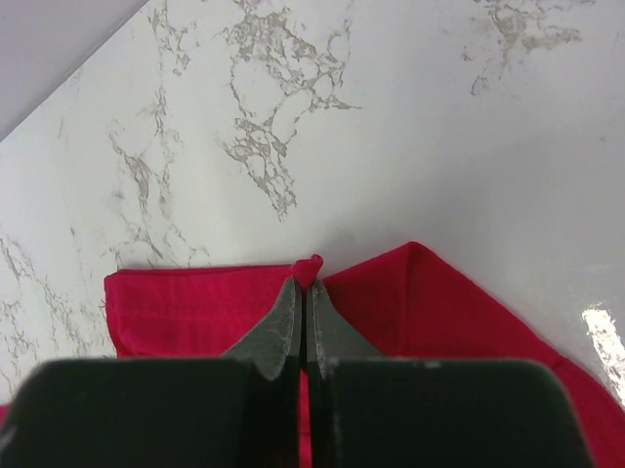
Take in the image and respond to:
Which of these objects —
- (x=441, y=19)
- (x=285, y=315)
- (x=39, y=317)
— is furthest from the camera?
(x=39, y=317)

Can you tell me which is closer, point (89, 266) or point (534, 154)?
point (534, 154)

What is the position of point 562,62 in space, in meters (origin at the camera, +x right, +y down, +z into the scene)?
(0.078, -0.054, 0.118)

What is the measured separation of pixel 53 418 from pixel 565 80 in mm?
147

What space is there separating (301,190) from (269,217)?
20 millimetres

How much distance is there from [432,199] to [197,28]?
142 millimetres

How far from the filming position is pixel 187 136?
0.628ft

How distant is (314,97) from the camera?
0.158m

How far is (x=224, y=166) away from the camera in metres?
0.181

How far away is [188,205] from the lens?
0.629 feet

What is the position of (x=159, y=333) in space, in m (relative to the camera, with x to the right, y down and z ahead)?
(-0.075, 0.049, 0.188)

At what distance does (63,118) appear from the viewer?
0.788ft

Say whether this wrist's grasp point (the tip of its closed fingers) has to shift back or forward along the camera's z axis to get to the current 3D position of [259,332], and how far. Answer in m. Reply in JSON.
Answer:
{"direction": "back", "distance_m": 0.057}

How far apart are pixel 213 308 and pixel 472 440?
16.0cm

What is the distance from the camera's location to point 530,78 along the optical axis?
0.400 ft

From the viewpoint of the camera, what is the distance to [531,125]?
12.2 cm

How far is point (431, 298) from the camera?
0.135 m

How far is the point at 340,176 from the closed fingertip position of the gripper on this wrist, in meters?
0.046

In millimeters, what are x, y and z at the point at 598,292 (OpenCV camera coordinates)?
(88, 17, 115)

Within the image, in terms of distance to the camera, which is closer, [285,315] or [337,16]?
[285,315]

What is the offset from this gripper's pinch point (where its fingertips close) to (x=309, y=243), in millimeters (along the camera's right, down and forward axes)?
(1, -17, 12)

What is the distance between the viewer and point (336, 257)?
15.5cm

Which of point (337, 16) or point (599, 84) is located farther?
point (337, 16)

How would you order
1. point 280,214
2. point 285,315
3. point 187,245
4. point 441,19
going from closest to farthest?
point 285,315 → point 441,19 → point 280,214 → point 187,245

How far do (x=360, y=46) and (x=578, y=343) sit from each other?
0.129 m

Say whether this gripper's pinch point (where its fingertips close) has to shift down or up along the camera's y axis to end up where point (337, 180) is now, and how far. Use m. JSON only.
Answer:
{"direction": "up", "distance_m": 0.043}
